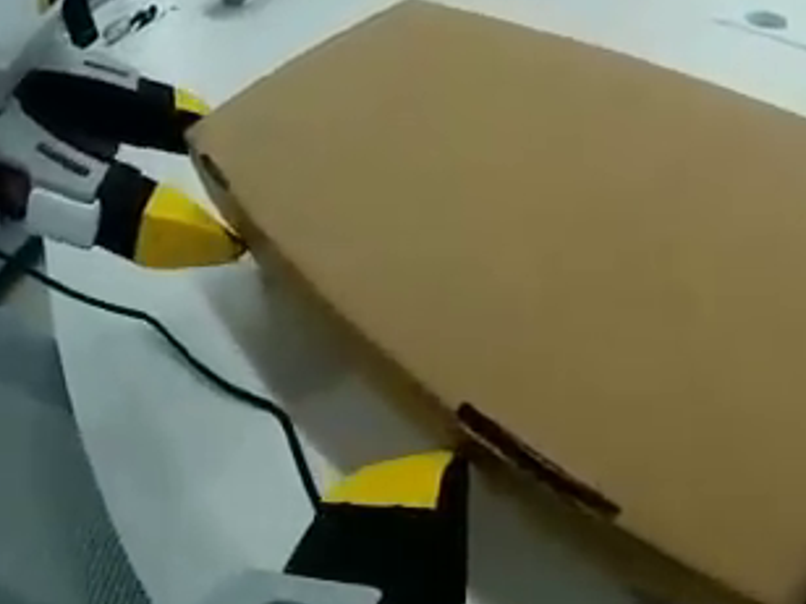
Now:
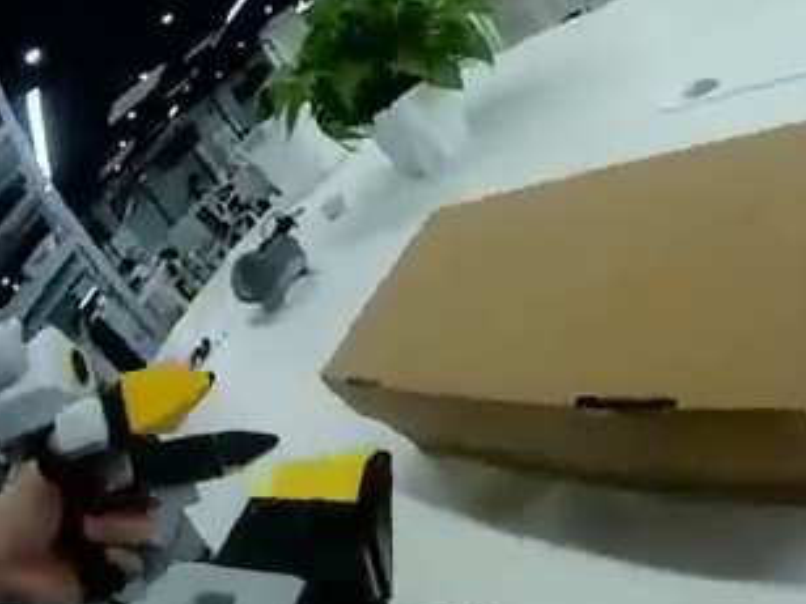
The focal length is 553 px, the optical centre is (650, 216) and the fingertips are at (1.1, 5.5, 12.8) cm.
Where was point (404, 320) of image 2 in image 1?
[307, 108]
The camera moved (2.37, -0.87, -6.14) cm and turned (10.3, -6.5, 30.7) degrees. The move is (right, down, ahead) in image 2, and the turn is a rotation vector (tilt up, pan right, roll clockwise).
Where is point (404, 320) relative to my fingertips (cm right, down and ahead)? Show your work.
In image 1: (307, 108)
Lens distortion: too large to triangulate
Estimated depth ≈ 28.5 cm
Right of the camera ≈ -13.9 cm
Down from the camera ≈ 5.9 cm
From the fingertips = (right, down, depth) - fingertips = (-13.9, 5.9, 28.5) - (1.1, 5.5, 12.8) = (-15.0, 0.4, 15.7) cm
Between the fingers? no
